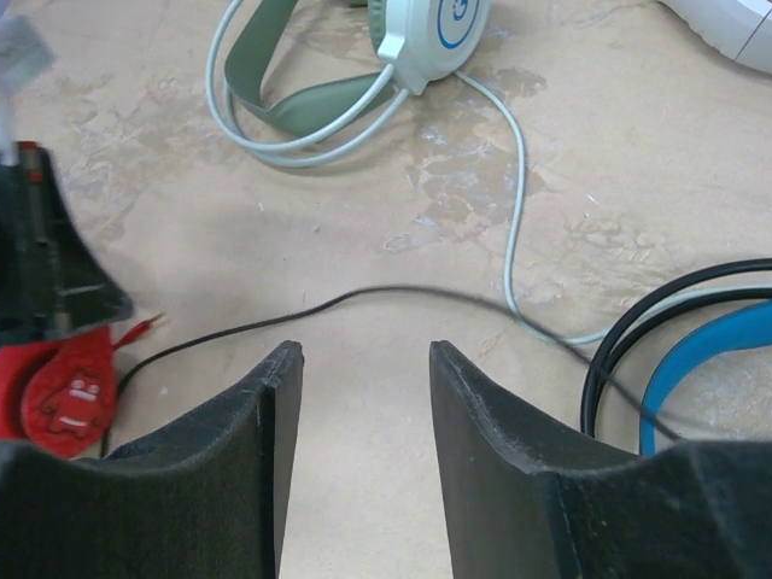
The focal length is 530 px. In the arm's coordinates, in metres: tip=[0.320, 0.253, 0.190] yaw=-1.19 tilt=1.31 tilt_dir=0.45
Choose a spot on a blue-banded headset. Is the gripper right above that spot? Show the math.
Blue-banded headset: pixel (741, 332)
Spot straight below the gripper: (446, 440)
Offset right in the picture ≈ 0.155 m
Offset up in the picture ≈ 0.041 m
Picture right, in the arm's axes = (cos(yaw), sin(yaw)) = (cos(-1.19), sin(-1.19)) = (0.372, -0.928)
Picture up, in the arm's axes = (-sin(yaw), cos(yaw)) = (0.928, 0.372)
Move = offset right × picture right + offset up × picture up = 0.155 × (0.372, -0.928) + 0.041 × (0.928, 0.372) = (0.096, -0.129) m
Target = tip + move = (0.320, 0.253) + (0.096, -0.129) = (0.416, 0.124) m
Distance to move = √(0.096² + (-0.129)²) = 0.161 m
Lined up (within 0.02 m)? 0.161 ≥ 0.02, so no
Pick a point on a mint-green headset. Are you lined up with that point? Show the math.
Mint-green headset: pixel (430, 30)
Spot straight below the gripper: (446, 440)
Offset right in the picture ≈ 0.014 m (measured parallel to the ground, though from here the point appears left of the landing spot)
Offset up in the picture ≈ 0.243 m
Picture right, in the arm's axes = (cos(yaw), sin(yaw)) = (cos(-1.19), sin(-1.19)) = (0.372, -0.928)
Picture up, in the arm's axes = (-sin(yaw), cos(yaw)) = (0.928, 0.372)
Move = offset right × picture right + offset up × picture up = 0.014 × (0.372, -0.928) + 0.243 × (0.928, 0.372) = (0.231, 0.077) m
Target = tip + move = (0.320, 0.253) + (0.231, 0.077) = (0.551, 0.330) m
Distance to move = √(0.231² + 0.077²) = 0.243 m
Lined up (within 0.02 m)? 0.243 ≥ 0.02, so no
